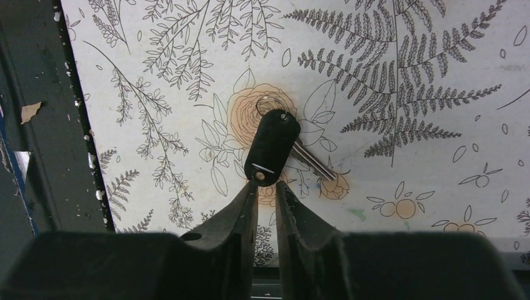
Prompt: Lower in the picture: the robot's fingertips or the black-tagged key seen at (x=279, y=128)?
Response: the robot's fingertips

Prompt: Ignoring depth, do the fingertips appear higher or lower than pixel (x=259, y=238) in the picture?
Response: higher

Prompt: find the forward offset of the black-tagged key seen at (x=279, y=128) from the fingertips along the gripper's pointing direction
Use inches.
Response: 0.9 in

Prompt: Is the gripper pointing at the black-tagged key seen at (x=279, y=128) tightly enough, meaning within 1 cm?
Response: no

